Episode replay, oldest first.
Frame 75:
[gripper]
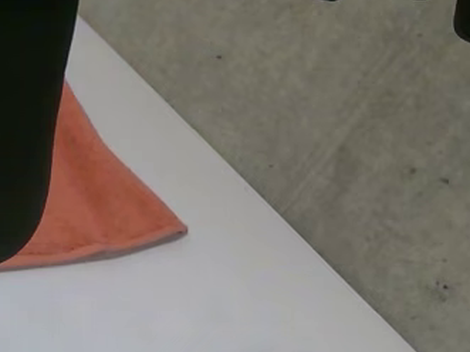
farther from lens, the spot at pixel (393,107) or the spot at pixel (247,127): spot at pixel (247,127)
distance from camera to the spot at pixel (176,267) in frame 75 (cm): 46
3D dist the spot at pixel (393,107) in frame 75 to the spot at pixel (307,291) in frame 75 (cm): 24
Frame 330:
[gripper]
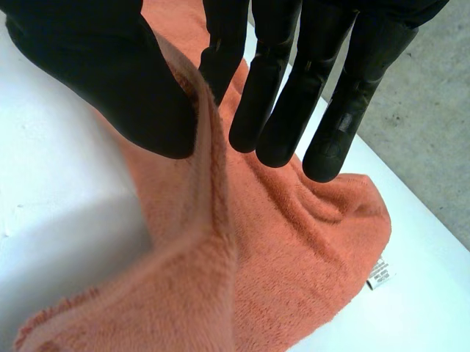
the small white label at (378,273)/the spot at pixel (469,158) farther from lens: spot at pixel (469,158)
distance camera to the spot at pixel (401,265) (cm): 36
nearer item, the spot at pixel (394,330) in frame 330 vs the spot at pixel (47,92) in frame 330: spot at pixel (47,92) in frame 330
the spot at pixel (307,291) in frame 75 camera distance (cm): 57
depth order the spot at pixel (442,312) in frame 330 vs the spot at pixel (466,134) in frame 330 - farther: spot at pixel (466,134) in frame 330
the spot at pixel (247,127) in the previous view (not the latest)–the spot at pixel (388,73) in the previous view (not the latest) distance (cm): 20
